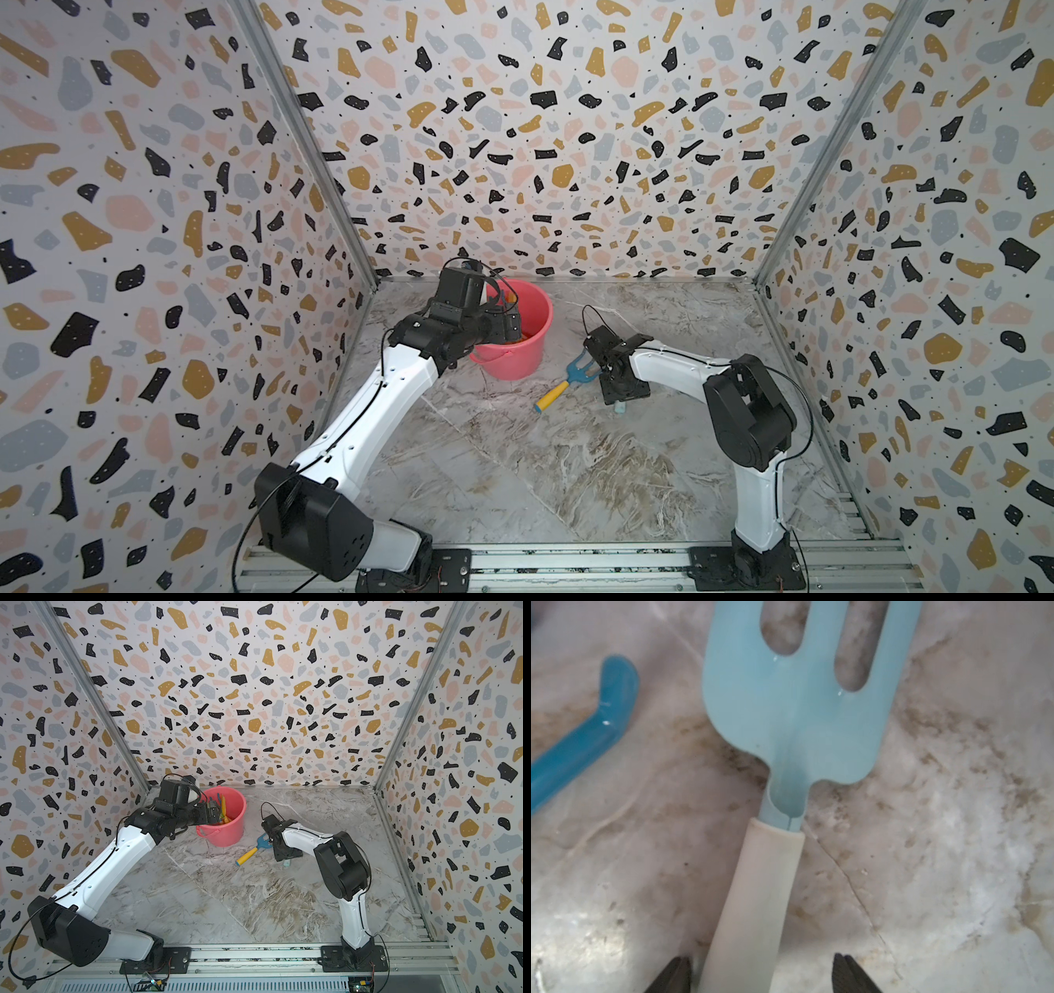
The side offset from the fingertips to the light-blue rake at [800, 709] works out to 11 millimeters to the right.
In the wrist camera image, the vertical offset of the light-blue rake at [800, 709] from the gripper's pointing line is 80 millimeters up.
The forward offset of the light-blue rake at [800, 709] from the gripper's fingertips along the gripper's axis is 25 millimeters.
